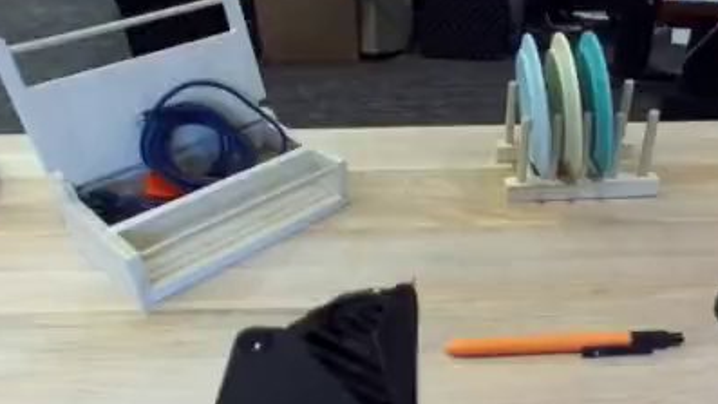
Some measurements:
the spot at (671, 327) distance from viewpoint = 40.4cm
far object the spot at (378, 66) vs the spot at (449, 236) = The spot at (378, 66)
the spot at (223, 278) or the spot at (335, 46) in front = The spot at (223, 278)
